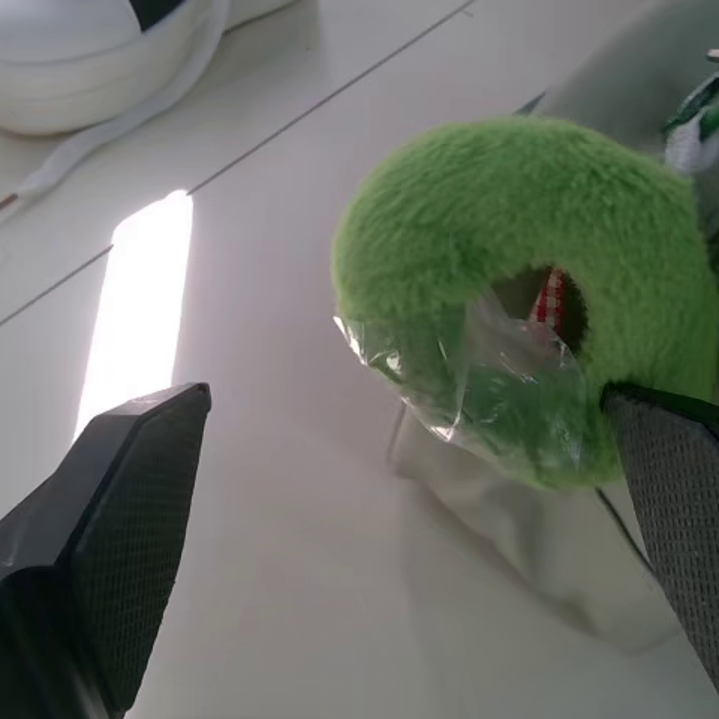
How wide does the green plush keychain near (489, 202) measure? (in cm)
6.6 centimetres
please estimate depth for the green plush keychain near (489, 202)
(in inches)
3.5 inches
